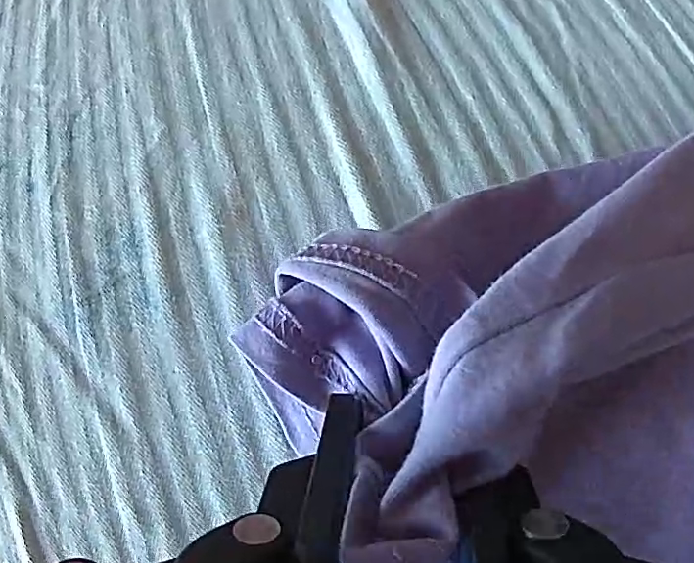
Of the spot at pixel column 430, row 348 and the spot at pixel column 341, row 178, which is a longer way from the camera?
spot at pixel column 341, row 178

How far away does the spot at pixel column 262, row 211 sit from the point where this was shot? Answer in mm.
165

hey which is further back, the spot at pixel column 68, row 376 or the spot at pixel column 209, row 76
spot at pixel column 209, row 76

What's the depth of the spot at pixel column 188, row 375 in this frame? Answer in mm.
150

